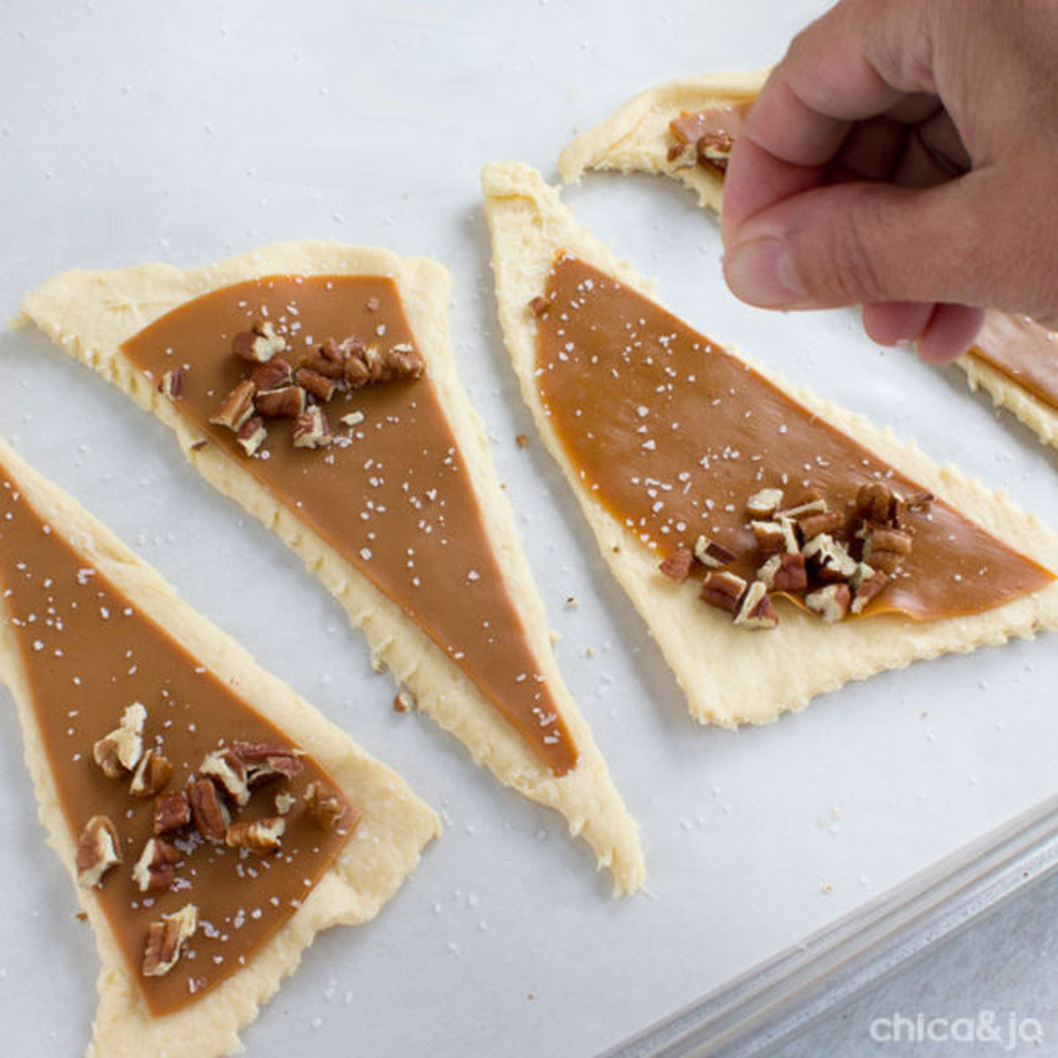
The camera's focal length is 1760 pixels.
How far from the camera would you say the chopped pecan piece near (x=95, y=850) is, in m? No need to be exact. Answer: It's about 0.31 metres away.
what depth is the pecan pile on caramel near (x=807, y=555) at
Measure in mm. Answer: Maybe 342 millimetres.
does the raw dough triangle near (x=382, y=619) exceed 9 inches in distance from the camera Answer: yes
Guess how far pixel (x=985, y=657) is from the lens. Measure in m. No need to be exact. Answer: Somewhere near 0.35 metres.
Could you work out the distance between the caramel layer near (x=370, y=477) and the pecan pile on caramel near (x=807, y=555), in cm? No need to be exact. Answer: Looks like 9 centimetres.
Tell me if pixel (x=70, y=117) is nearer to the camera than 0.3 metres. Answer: no
